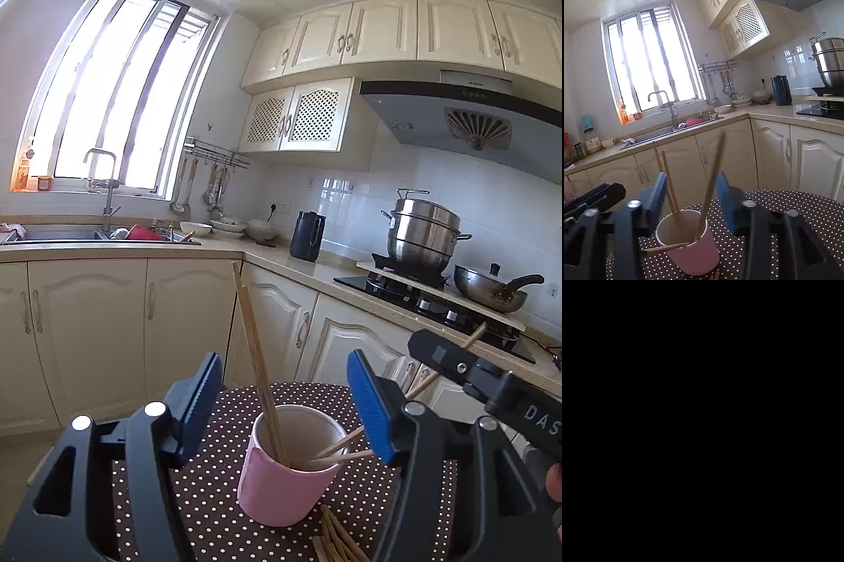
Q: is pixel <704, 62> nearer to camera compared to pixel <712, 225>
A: No.
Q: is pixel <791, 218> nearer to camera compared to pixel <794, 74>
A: Yes.
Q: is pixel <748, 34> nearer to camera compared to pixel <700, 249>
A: No.
